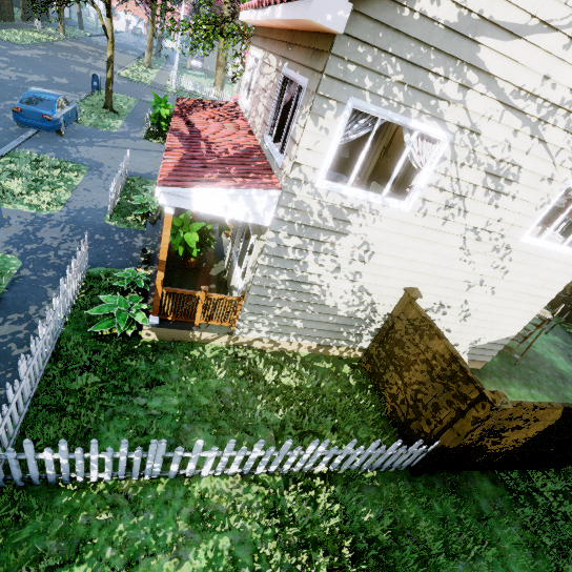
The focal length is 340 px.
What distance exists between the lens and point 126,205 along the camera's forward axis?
11.8 m

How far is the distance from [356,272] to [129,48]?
58147 millimetres

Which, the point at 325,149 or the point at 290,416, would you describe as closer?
the point at 325,149

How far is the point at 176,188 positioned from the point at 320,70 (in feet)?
9.03

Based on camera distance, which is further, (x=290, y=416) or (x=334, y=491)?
(x=290, y=416)

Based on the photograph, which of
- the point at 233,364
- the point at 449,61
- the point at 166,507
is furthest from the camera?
the point at 233,364

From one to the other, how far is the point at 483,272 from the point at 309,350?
4449mm

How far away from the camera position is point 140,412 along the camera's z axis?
5.81m

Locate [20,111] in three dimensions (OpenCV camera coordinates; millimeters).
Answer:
(-10956, -7136, 13666)

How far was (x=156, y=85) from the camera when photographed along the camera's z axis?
106 feet

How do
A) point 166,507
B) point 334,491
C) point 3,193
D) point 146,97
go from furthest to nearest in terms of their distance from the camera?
point 146,97
point 3,193
point 334,491
point 166,507

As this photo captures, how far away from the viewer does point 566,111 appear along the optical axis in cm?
613

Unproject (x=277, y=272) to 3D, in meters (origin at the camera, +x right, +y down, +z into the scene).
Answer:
(-0.20, -0.25, 6.86)

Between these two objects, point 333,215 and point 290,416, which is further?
point 290,416

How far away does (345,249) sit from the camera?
6876mm

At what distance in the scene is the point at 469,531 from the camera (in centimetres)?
614

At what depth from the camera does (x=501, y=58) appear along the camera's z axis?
537 cm

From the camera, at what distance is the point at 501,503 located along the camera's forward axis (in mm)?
6891

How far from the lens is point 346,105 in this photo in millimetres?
5263

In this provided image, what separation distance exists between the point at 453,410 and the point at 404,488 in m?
1.80

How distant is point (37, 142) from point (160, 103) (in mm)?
6399

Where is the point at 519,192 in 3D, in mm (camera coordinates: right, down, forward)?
(4561, -1800, 6938)

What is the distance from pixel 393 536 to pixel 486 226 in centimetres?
617
